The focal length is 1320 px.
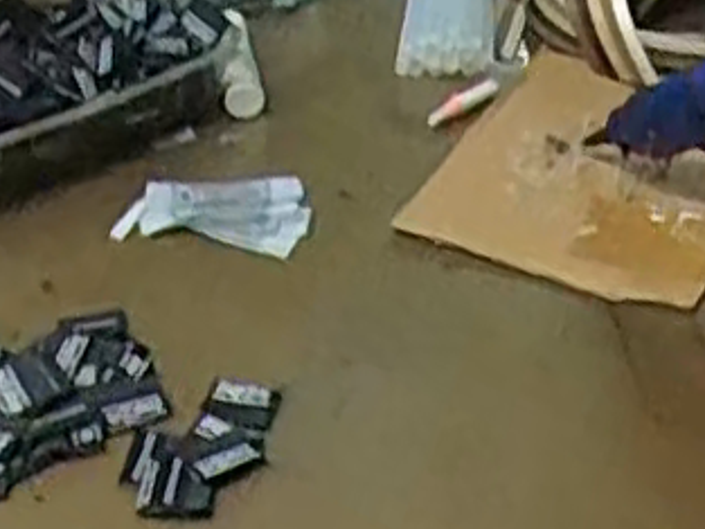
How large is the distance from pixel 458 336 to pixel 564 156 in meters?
0.119

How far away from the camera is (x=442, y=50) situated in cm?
64.9

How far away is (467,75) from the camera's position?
2.141 feet

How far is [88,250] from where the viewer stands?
543 millimetres

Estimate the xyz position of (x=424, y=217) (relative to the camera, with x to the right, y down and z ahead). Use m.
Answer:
(0.030, -0.019, 0.543)

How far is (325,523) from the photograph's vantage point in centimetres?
42.7

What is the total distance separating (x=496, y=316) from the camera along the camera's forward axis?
50.8 centimetres

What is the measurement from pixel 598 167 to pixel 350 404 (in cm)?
17.3

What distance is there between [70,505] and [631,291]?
0.226 metres

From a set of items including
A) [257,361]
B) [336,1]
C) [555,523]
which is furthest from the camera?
[336,1]

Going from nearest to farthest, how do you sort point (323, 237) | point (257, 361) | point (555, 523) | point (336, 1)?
1. point (555, 523)
2. point (257, 361)
3. point (323, 237)
4. point (336, 1)

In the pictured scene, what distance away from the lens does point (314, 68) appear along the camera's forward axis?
2.203 ft

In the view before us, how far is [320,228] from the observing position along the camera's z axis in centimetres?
55.4

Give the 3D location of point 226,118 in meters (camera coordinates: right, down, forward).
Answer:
(-0.058, -0.068, 0.616)

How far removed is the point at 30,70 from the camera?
0.594m

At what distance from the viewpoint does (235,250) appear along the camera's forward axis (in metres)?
0.545

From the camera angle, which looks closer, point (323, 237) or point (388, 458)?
point (388, 458)

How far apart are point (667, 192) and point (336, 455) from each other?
201mm

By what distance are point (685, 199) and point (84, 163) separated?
25.9 cm

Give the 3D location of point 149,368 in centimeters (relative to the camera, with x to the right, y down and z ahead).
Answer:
(-7.2, 3.7, 47.9)

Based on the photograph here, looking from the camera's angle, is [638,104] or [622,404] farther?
[638,104]

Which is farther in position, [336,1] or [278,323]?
[336,1]

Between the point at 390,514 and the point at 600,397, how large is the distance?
0.092m
